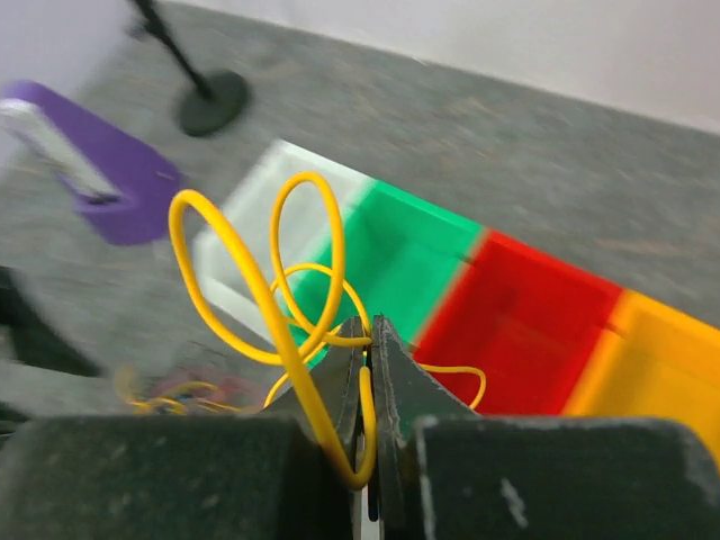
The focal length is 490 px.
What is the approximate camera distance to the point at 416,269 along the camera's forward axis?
49.5 cm

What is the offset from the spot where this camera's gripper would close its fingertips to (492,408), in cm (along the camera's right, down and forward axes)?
(11.2, 10.3, 26.8)

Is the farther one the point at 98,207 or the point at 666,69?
the point at 98,207

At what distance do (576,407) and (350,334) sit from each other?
26.7 centimetres

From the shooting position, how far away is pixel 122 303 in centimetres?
57.8

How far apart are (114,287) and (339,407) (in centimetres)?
58.8

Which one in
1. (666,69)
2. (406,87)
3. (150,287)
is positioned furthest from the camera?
(406,87)

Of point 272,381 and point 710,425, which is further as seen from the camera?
point 272,381

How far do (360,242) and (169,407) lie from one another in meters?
0.259

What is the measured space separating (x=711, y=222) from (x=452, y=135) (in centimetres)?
27.7

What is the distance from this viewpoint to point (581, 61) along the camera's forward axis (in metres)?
0.508

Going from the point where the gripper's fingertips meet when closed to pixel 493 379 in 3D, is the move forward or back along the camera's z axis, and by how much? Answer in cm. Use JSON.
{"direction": "forward", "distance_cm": 27.9}

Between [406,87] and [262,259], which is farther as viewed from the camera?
[406,87]

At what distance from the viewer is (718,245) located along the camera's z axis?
43.5cm

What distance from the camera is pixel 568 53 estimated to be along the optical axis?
51.0cm

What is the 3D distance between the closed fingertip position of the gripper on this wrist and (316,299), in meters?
0.312

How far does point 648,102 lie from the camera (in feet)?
1.648

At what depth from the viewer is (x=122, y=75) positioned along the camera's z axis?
0.783 m

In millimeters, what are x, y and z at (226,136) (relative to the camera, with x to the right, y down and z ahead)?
(-179, -180, 659)

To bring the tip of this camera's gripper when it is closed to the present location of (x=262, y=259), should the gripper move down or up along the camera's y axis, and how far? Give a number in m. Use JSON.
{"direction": "up", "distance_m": 0.030}

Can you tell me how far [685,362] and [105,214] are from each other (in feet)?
1.980

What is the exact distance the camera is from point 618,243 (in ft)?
1.506

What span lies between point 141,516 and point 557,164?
1.799 ft

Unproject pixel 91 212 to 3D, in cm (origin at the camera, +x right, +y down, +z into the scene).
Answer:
(-31.0, -6.7, 56.8)

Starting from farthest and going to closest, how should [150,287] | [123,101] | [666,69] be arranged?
[123,101]
[150,287]
[666,69]

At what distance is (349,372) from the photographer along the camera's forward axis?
0.324 feet

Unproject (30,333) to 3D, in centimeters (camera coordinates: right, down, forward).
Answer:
(-25.7, 5.0, 38.4)
